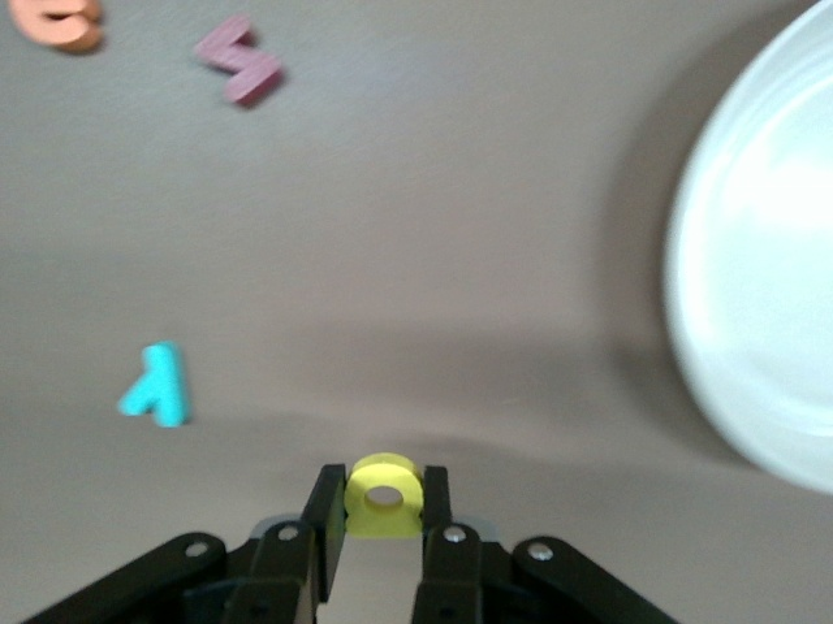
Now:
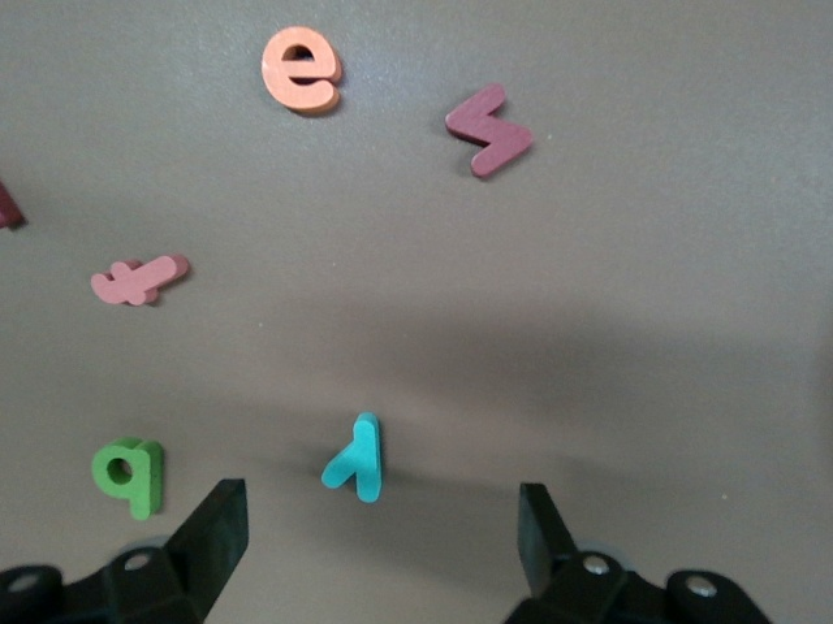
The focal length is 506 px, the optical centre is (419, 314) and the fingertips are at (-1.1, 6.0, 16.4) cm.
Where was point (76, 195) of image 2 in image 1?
out of view
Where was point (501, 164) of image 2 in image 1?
[252, 90]
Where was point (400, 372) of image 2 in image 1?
[191, 298]
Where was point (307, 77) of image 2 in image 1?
[59, 12]
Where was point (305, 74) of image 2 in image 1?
[56, 9]
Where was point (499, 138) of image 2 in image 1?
[247, 65]
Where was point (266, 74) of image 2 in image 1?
[18, 10]
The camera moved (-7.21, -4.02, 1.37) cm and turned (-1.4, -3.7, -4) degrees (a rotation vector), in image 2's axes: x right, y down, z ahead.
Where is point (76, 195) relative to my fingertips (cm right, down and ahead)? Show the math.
Match in image 1: out of view, so can't triangulate
Depth by eye ≈ 18.7 cm
Right of the camera ≈ -12.9 cm
Down from the camera ≈ -4.4 cm
From the fingertips = (right, down, depth) - fingertips = (-12.9, -4.4, 18.7) - (-1.1, 6.0, 16.4) = (-11.8, -10.4, 2.3) cm
Between the fingers? no
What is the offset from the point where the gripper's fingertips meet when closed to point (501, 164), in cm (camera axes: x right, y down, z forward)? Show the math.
Match in image 1: (252, 90)
Lens distortion: small
Corrected for the turn = (252, 90) rotated by (1.4, 3.7, 4) degrees = (302, 69)
Shift in x = 302 - 501 = -199 px
Pixels from centre = 302 - 419 = -117 px
Depth = (focal length × move right - pixels from centre × move ahead) / shift = (506 × (-7.21) - (-117) × 1.37) / (-199) = (-3648.26 - (-160.29)) / (-199) = -3487.97 / (-199) = 17.5 cm
Right of the camera = (x - centre x) × depth / focal length = (501 - 419) × 17.5 / 506 = 2.8 cm
Down from the camera = (y - centre y) × depth / focal length = (164 - 314) × 17.5 / 506 = -5.2 cm
From the fingertips = (right, down, depth) - fingertips = (2.8, -5.2, 17.5) - (-1.1, 6.0, 16.4) = (3.9, -11.2, 1.1) cm
Between the fingers? no
